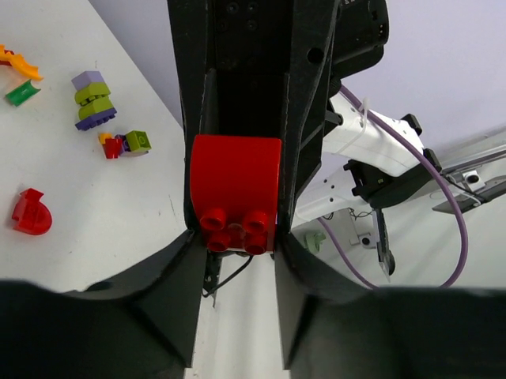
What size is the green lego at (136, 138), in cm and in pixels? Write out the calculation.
True size ≈ 3.6 cm
Opposite edges: (134, 131), (141, 152)
Size in pixels = √((141 − 134)² + (152 − 131)²) = 22 px
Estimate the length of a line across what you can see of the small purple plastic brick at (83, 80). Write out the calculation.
True size ≈ 4.3 cm
Opposite edges: (73, 83), (101, 75)
Size in pixels = √((101 − 73)² + (83 − 75)²) = 29 px
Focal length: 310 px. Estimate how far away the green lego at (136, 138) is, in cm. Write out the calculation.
Distance = focal length × true size ÷ size in pixels = 310 × 3.6 ÷ 22 = 50.7 cm
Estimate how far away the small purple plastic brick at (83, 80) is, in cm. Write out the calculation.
Distance = focal length × true size ÷ size in pixels = 310 × 4.3 ÷ 29 = 46.0 cm
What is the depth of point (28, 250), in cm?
32.9
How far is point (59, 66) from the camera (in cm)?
45.7
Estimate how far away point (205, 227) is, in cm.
11.6
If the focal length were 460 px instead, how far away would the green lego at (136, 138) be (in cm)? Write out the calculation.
Distance = focal length × true size ÷ size in pixels = 460 × 3.6 ÷ 22 = 75.3 cm
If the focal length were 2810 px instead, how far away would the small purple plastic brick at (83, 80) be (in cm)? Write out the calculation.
Distance = focal length × true size ÷ size in pixels = 2810 × 4.3 ÷ 29 = 416.7 cm
